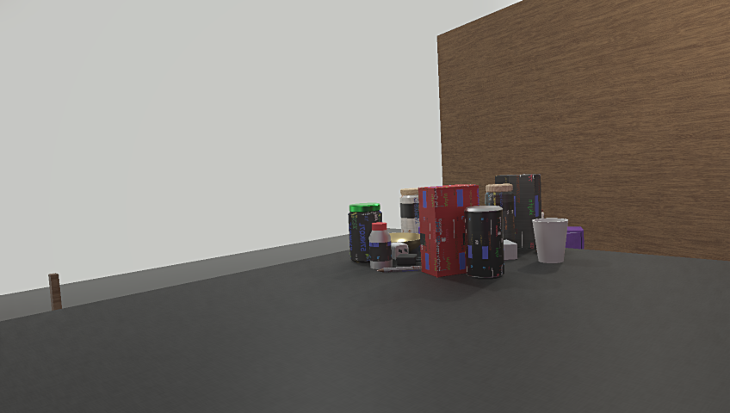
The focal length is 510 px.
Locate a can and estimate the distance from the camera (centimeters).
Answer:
(484, 242), 87.5 centimeters

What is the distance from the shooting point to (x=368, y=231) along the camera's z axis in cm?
107.4

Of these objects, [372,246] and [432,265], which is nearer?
[432,265]

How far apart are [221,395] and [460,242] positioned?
0.557m

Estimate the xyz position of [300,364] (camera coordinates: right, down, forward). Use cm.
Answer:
(-6.8, 16.6, 54.2)

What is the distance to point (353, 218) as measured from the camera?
108.1cm

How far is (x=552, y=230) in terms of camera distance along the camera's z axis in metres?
0.975

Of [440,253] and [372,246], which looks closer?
[440,253]

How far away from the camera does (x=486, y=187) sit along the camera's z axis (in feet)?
3.701

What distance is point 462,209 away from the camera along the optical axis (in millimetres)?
928

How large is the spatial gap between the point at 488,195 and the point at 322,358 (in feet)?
2.202

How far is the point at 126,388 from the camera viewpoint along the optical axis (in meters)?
0.503

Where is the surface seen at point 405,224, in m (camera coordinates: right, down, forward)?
(0.101, 0.047, 1.297)

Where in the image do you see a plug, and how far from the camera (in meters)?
(407, 259), 1.033 meters

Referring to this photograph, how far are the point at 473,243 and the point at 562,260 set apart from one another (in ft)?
0.744

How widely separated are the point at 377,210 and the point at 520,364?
0.606m

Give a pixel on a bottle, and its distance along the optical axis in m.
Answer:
(380, 247), 1.011 m

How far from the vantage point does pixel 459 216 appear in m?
0.926

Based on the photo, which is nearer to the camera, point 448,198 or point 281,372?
point 281,372

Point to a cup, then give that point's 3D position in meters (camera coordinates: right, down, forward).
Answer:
[550, 239], at (0.353, 0.063, 0.980)

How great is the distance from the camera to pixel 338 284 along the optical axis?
90.2cm
